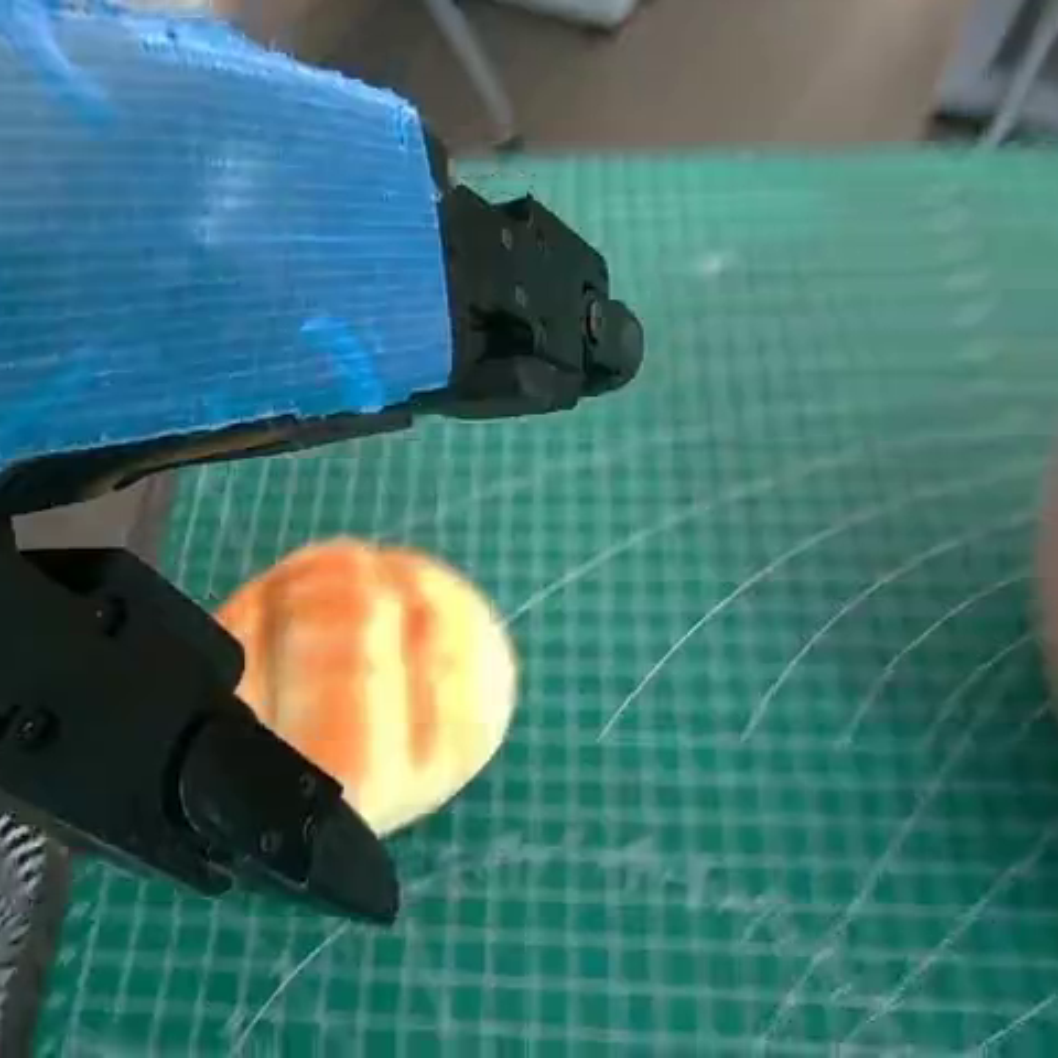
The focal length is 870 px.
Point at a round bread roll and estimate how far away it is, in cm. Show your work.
Position in the image: (380, 660)
Edges: (278, 565), (481, 768)
Apparent size = sqrt((481 - 278)^2 + (768 - 565)^2) = 287 px
Physical size ≈ 7.2 cm
Depth = focal length * physical size / apparent size = 870 * 7.2 / 287 = 21.8 cm
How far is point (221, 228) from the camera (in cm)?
6.3
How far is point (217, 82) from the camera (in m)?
0.062
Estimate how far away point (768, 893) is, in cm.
20.9
